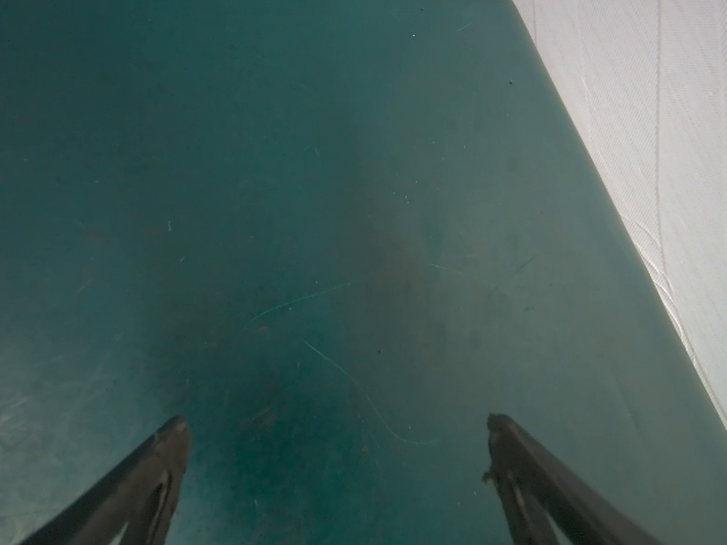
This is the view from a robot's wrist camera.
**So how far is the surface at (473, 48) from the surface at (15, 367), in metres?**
0.437 m or so.

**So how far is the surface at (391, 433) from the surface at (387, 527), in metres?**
0.044 m or so.

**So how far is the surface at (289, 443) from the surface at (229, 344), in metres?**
0.058 m or so.

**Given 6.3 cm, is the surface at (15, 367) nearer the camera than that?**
nope

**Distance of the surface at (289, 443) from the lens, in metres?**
The camera is 0.158 m from the surface at (289, 443).

